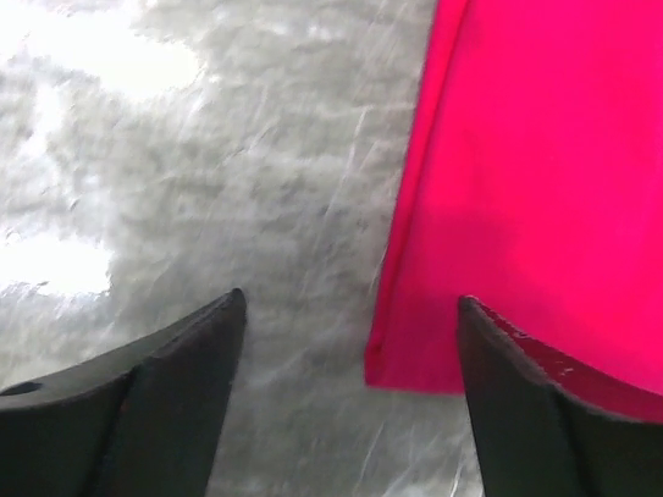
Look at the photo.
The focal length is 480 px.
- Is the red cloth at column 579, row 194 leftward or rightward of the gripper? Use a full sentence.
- The red cloth at column 579, row 194 is positioned to the gripper's right.
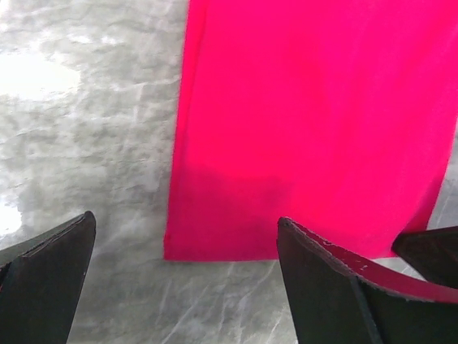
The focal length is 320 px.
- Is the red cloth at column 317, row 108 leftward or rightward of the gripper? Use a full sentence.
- The red cloth at column 317, row 108 is positioned to the gripper's right.
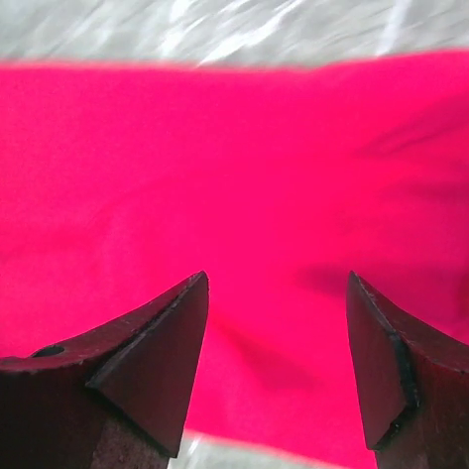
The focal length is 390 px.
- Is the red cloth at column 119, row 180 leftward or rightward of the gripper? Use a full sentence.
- The red cloth at column 119, row 180 is positioned to the gripper's left.
